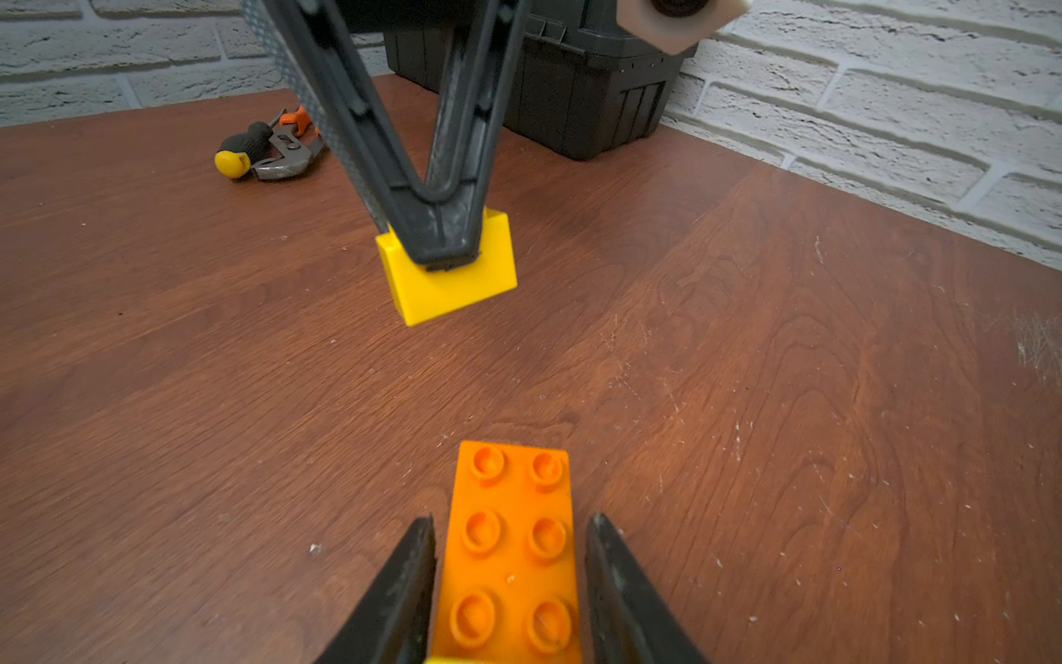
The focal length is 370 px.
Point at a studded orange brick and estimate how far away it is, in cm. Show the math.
Location: (506, 616)
Edges: (446, 548), (575, 561)
Size in the image = sqrt((575 - 446)^2 + (561 - 548)^2) = 130 px
Real size ≈ 3.0 cm
Depth = focal length * real size / size in the image = 370 * 3.0 / 130 = 8.5 cm
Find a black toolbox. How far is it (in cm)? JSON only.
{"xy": [592, 84], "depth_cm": 37.3}
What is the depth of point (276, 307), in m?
0.219
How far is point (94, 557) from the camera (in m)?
0.130
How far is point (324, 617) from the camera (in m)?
0.126
